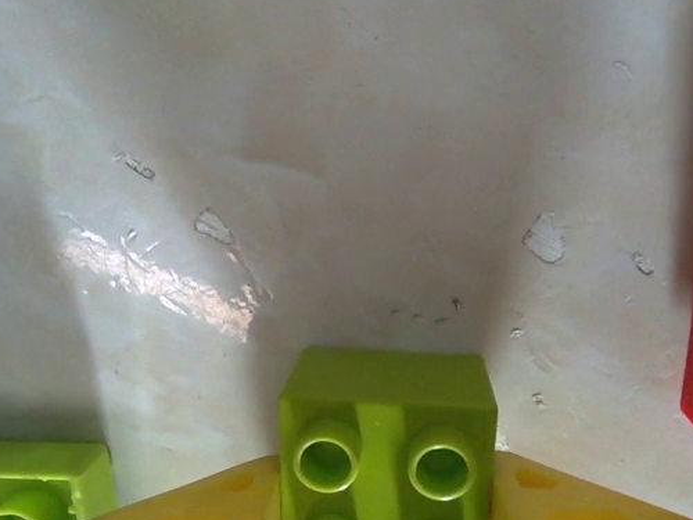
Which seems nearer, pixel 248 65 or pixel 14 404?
pixel 248 65

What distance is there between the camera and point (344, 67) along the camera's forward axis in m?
0.085

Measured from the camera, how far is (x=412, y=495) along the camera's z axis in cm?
7.8

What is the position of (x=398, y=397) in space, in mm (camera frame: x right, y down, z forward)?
(8, 20, 78)

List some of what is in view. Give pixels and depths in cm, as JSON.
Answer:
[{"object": "lime green studded plastic brick", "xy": [387, 472], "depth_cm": 7.8}]

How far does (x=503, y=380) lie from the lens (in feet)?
0.303

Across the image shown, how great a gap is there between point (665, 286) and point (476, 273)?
0.031 m

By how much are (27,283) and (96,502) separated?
41 millimetres

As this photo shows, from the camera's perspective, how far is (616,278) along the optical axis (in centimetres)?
8.6

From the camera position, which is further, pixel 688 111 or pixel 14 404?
pixel 14 404

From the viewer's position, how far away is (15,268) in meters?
0.101

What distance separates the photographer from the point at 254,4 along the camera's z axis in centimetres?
8.5

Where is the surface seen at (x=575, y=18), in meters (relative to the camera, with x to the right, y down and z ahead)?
(0.034, -0.035, 0.079)

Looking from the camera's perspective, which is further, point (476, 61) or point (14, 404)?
point (14, 404)

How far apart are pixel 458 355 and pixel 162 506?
51mm

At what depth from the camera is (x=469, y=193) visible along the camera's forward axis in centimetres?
8.6

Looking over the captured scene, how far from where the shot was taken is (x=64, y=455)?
0.099m

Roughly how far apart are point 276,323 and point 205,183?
0.027 m
